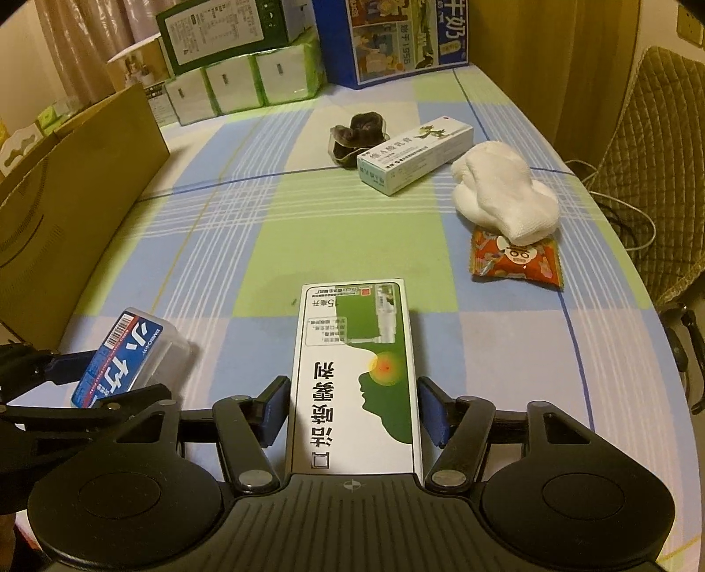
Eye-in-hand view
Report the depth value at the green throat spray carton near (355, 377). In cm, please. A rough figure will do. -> The camera is 13 centimetres from the green throat spray carton near (355, 377).
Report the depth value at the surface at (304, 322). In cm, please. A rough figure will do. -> The camera is 15 centimetres from the surface at (304, 322).
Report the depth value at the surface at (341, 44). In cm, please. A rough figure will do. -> The camera is 39 centimetres from the surface at (341, 44).
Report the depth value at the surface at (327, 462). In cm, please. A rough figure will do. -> The camera is 11 centimetres from the surface at (327, 462).
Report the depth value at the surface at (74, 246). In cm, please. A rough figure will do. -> The camera is 24 centimetres from the surface at (74, 246).
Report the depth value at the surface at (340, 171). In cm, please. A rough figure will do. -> The camera is 30 centimetres from the surface at (340, 171).
